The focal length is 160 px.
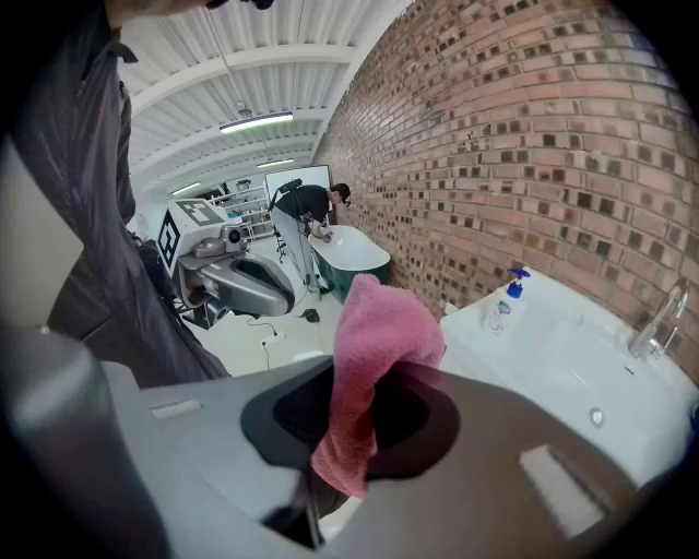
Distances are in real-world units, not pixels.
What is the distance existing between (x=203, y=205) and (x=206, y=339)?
192.1cm

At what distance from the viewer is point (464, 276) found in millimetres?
792

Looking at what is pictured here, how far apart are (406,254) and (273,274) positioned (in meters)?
1.25

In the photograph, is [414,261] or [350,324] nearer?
[350,324]

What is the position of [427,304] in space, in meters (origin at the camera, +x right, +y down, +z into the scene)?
(0.564, 0.208, 1.150)

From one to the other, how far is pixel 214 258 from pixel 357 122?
2180 millimetres

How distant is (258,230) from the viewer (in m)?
4.26

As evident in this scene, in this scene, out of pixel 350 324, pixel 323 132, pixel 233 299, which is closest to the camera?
pixel 350 324

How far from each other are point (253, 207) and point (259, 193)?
0.47m

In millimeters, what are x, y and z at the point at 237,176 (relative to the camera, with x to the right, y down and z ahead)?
(-3515, -3091, 4078)

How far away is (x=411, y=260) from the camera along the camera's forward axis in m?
1.25

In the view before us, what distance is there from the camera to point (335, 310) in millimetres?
1651

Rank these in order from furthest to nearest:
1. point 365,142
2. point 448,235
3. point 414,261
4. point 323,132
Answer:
point 323,132 → point 365,142 → point 414,261 → point 448,235

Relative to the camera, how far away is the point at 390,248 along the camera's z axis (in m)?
1.53

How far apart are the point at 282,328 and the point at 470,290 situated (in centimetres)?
152.0

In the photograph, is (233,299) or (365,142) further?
(365,142)

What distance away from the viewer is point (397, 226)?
1.35m

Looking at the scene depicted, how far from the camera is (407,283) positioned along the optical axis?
1.36m

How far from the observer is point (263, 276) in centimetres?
19.4

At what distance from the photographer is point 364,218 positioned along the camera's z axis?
199.9 cm

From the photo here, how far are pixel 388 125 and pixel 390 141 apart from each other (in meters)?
0.14

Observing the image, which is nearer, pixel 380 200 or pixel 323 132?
pixel 380 200

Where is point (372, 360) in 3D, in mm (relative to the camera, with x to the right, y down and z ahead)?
(10, 41, 74)
